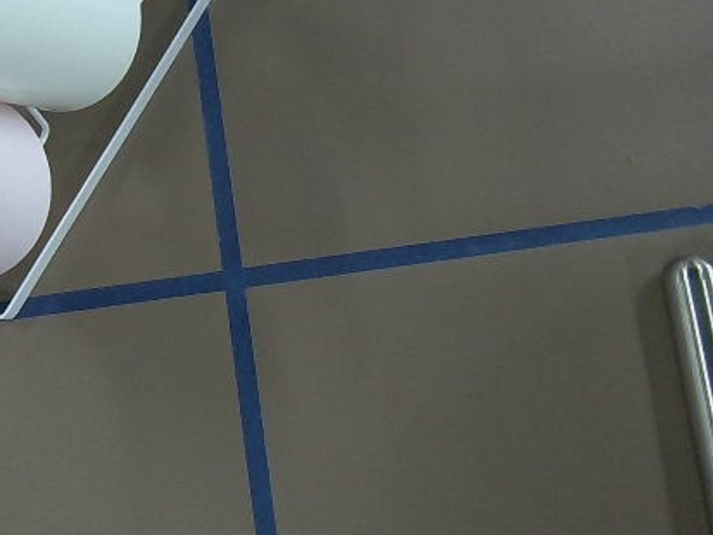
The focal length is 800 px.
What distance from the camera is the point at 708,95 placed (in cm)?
42.3

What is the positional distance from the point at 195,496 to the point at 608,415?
0.202 m

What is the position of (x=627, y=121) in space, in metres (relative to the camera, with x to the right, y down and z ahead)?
(0.137, -0.074, 0.419)

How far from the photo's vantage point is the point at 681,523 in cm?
40.2

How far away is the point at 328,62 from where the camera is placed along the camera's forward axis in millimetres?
409

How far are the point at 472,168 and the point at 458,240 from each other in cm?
3.8

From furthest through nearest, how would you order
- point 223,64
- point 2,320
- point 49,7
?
1. point 223,64
2. point 2,320
3. point 49,7

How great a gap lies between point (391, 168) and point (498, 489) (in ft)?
0.537

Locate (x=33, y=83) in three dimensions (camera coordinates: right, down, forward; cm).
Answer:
(-11.5, -6.6, 27.6)

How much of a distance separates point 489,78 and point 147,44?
0.579 feet

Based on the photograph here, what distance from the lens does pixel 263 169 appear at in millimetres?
401

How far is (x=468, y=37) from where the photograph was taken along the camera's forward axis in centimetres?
41.6

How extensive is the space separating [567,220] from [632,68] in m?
0.087

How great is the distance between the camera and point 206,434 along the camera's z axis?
386mm

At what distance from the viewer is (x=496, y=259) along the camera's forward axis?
0.406m

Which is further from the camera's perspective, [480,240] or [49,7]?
[480,240]

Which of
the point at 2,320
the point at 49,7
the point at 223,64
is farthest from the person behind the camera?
the point at 223,64

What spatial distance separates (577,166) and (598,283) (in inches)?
2.35

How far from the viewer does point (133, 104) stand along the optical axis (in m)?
0.395

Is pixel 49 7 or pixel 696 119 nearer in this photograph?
pixel 49 7

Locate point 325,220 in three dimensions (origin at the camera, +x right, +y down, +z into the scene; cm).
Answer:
(-1.6, -2.4, 40.1)

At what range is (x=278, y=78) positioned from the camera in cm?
40.6
